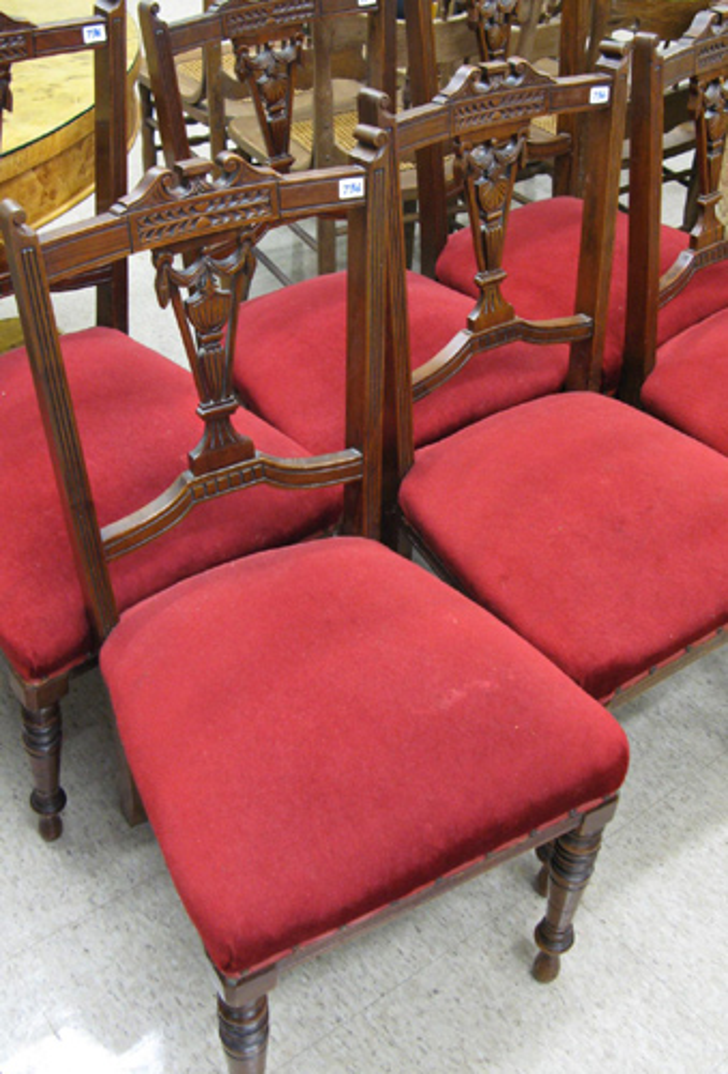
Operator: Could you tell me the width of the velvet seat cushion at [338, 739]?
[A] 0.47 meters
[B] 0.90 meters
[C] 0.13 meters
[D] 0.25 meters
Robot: [A] 0.47 meters
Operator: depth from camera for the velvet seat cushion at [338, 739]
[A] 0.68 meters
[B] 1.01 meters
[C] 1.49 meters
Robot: [C] 1.49 meters
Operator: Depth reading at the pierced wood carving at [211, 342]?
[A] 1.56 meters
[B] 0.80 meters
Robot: [A] 1.56 meters
